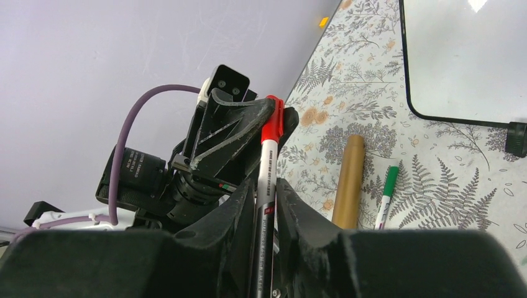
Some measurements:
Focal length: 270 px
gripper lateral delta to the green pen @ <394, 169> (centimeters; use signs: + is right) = 17.3
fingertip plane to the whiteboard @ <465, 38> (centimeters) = 17.7
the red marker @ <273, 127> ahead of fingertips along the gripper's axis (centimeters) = 3.7
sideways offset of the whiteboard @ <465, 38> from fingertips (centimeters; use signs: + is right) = 20.1
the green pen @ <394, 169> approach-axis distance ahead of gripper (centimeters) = 13.2
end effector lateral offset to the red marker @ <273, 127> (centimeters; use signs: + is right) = 0.6
